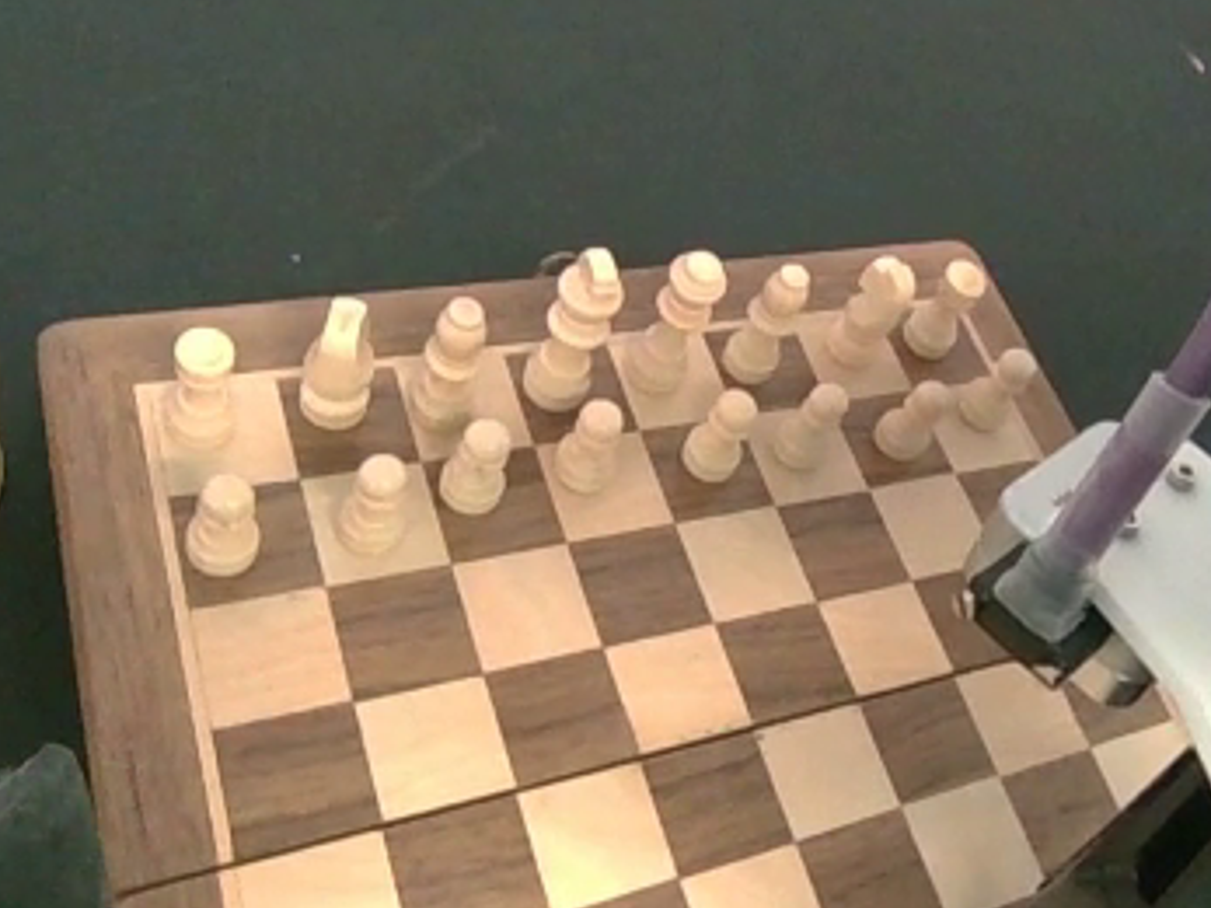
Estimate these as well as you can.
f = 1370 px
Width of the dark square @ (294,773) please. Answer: 2.9 cm
